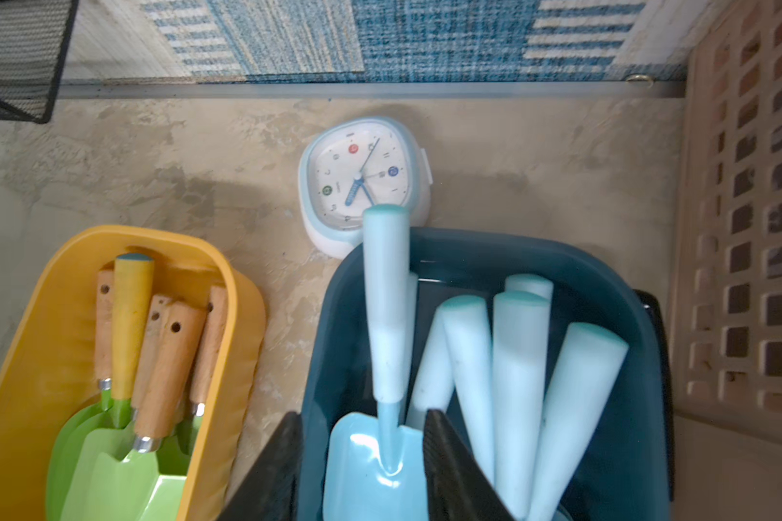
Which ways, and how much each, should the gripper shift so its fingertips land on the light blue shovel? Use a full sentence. Along the gripper's own axes, the light blue shovel is offset from the fingertips by 0.6 centimeters to the right, 11.5 centimeters down and 4.2 centimeters forward.
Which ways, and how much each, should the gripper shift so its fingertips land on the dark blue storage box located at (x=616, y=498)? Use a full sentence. Along the gripper's own axes, the dark blue storage box is offset from the fingertips by 12.3 centimeters to the right, 8.2 centimeters down and 2.9 centimeters forward.
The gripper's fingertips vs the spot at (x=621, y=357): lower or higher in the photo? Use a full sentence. The gripper's fingertips are lower in the photo.
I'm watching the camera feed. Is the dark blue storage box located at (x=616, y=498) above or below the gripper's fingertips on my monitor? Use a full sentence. The dark blue storage box located at (x=616, y=498) appears below the gripper's fingertips in the picture.
